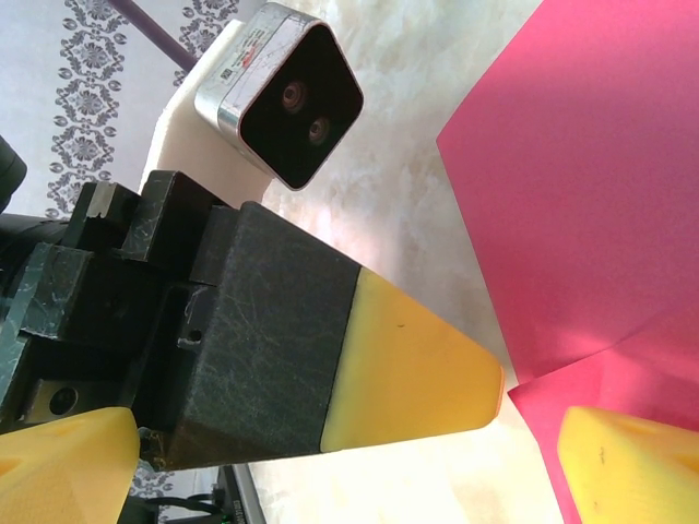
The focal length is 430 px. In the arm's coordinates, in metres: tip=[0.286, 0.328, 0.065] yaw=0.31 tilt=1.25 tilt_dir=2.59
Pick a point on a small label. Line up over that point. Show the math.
Small label: pixel (243, 49)
Where the gripper would land: (352, 428)
Error right in the picture ≈ -0.001 m
Error up in the picture ≈ 0.095 m
Picture right, in the arm's axes = (cos(yaw), sin(yaw)) = (cos(0.31), sin(0.31)) = (0.952, 0.305)
Picture up, in the arm's axes = (-sin(yaw), cos(yaw)) = (-0.305, 0.952)
Move = error right · picture right + error up · picture up = -0.001 · (0.952, 0.305) + 0.095 · (-0.305, 0.952) = (-0.030, 0.090) m
Goal = tip + move = (0.286, 0.328) + (-0.030, 0.090) = (0.256, 0.418) m
Distance to move = √((-0.030)² + 0.090²) = 0.095 m
Lined up to begin with (within 0.02 m)? 0.095 ≥ 0.02, so no
